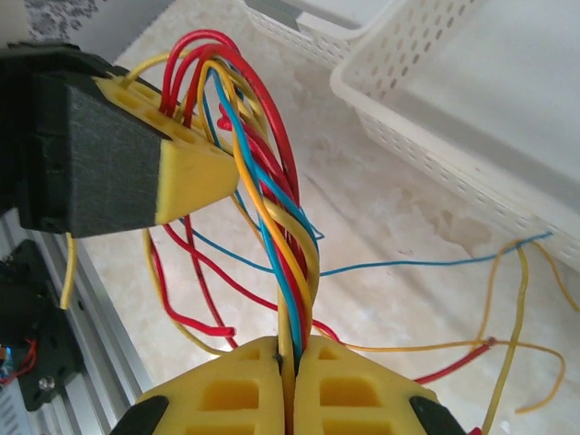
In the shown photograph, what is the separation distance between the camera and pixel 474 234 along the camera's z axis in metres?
0.267

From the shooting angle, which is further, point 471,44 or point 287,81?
point 287,81

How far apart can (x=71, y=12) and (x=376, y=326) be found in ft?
1.924

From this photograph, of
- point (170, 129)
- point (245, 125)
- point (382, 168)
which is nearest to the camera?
point (245, 125)

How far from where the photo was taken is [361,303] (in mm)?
280

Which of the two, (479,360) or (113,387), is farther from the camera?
(113,387)

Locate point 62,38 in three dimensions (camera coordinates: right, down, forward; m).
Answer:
(-0.334, -0.263, 0.525)

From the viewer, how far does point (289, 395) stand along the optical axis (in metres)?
0.071

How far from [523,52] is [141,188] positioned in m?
0.325

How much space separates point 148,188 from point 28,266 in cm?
39.5

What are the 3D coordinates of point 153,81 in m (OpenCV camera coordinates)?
(-0.181, -0.180, 0.475)

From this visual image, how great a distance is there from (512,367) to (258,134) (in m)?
0.239

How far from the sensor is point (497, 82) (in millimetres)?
299

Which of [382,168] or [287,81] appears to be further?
[287,81]

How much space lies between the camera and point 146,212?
13.9 centimetres

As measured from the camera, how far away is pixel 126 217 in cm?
13.9

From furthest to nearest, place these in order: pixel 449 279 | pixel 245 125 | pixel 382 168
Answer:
1. pixel 382 168
2. pixel 449 279
3. pixel 245 125

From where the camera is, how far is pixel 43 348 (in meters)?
0.370

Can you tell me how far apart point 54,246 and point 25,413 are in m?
0.179

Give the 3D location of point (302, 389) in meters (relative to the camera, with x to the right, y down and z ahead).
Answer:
(0.002, 0.032, 0.066)

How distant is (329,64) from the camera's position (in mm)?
357

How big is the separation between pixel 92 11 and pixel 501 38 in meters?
0.543

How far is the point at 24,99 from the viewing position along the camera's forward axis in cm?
12.3
